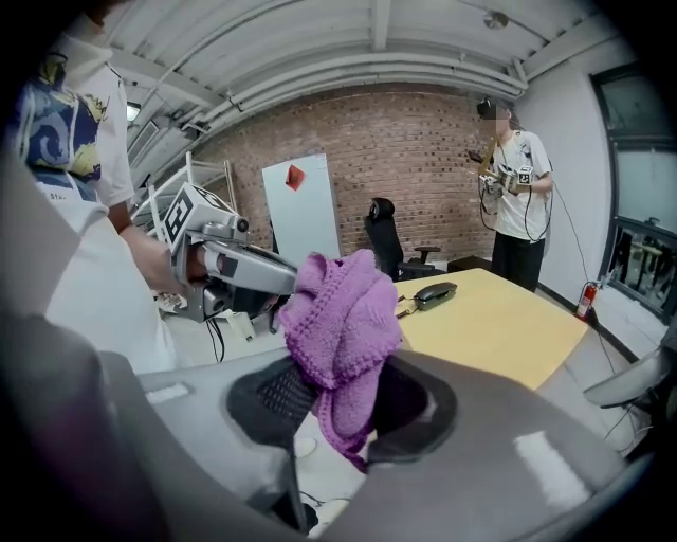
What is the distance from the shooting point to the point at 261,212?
178.8 centimetres

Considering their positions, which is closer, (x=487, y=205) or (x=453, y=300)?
(x=453, y=300)

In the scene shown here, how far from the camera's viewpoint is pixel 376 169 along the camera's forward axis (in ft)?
5.015

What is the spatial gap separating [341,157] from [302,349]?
1.871 m

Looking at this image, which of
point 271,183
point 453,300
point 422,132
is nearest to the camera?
point 453,300

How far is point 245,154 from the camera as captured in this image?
154.3cm

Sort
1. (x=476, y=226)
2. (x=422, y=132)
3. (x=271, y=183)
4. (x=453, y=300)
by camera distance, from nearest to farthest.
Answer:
(x=453, y=300) → (x=271, y=183) → (x=422, y=132) → (x=476, y=226)

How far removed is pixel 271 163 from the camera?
1.578m

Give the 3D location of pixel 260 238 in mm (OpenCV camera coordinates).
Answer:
(-1077, -345, 1907)

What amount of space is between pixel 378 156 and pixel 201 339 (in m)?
2.886

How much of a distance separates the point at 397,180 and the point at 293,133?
126.8cm

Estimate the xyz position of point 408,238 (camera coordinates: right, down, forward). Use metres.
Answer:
(0.738, -0.307, 1.749)

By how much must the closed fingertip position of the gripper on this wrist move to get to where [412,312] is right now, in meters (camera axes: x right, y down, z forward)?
(0.222, 0.098, 0.370)

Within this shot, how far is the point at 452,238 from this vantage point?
1687 millimetres

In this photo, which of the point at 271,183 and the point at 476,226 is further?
the point at 476,226

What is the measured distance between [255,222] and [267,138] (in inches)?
41.02

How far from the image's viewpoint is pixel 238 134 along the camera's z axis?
4.774 feet

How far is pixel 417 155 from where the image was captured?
1.420 meters

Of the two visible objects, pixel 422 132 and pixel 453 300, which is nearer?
pixel 453 300

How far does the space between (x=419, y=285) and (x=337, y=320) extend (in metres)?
0.666

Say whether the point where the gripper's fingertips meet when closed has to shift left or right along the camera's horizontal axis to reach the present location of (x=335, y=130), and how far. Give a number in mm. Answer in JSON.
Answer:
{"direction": "left", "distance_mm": 85}

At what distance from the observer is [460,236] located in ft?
5.456

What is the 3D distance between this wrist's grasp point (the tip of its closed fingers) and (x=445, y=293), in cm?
52.7

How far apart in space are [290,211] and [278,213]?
9.9cm

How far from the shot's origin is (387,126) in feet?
4.411

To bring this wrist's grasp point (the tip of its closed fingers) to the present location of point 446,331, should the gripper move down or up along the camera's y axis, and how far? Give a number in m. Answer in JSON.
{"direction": "down", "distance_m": 0.130}

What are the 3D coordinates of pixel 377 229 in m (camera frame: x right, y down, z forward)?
(0.253, -0.281, 1.207)
